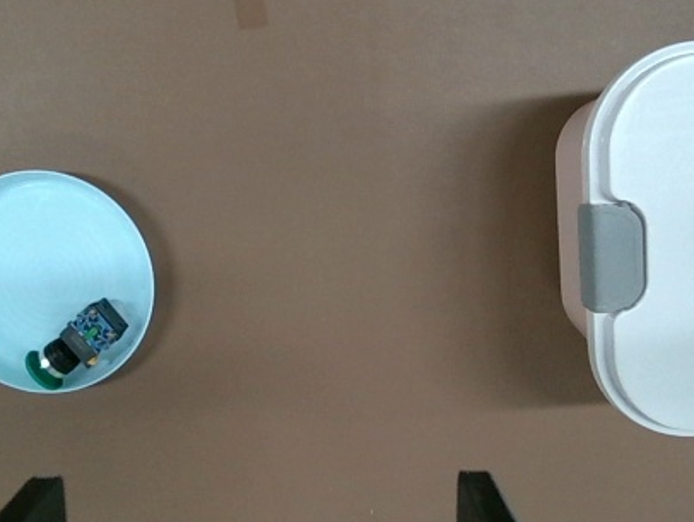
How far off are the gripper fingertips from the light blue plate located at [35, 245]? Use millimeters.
About 447 mm.

